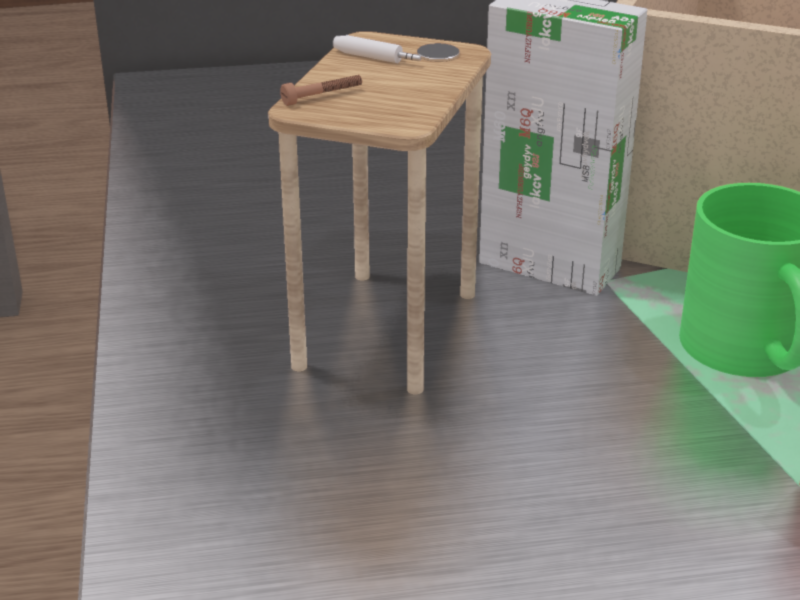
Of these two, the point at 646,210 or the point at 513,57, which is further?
the point at 646,210

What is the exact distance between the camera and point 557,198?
2.660ft

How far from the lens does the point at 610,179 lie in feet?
2.591

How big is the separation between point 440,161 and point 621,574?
45.5 centimetres

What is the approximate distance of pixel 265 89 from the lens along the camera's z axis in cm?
111.9

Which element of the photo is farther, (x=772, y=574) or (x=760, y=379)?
(x=760, y=379)

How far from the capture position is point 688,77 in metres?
0.788

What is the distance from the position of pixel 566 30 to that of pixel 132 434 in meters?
0.339

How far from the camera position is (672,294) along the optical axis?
2.725 ft

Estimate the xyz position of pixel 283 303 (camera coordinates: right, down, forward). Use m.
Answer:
(-0.074, 0.002, 0.824)

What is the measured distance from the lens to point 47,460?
6.998ft

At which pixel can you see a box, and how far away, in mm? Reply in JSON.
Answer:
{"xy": [559, 138], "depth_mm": 790}

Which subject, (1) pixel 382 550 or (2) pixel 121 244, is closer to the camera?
(1) pixel 382 550

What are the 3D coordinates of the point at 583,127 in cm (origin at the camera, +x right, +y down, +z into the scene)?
(11.0, -10.4, 77.8)

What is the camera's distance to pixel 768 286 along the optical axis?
720mm

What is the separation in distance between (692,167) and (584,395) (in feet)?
0.580

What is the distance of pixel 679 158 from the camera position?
0.817 metres

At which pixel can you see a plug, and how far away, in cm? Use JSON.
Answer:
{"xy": [373, 49], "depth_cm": 73.0}

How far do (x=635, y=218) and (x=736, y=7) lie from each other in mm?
258
